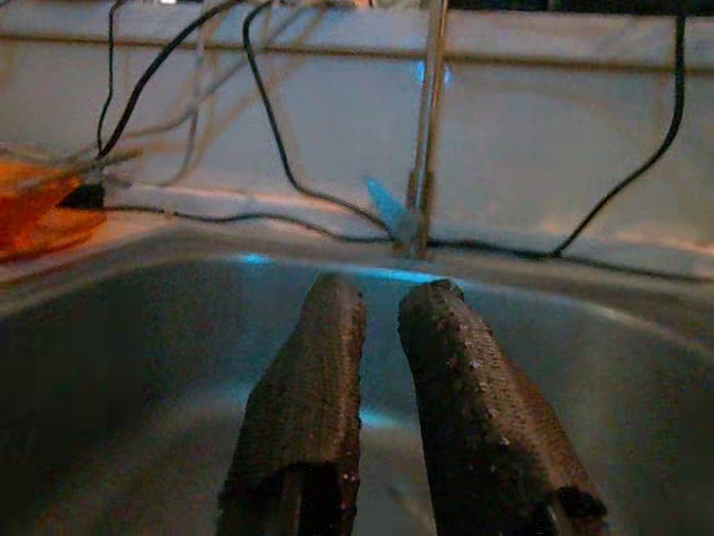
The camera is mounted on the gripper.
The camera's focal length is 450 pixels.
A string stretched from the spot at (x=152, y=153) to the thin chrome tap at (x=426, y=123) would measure 0.329 m.
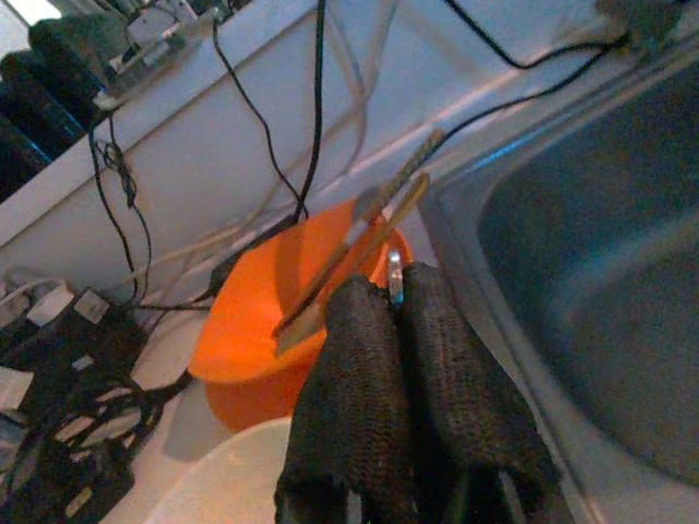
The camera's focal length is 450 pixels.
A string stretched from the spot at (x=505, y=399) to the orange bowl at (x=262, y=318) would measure 0.356 m.
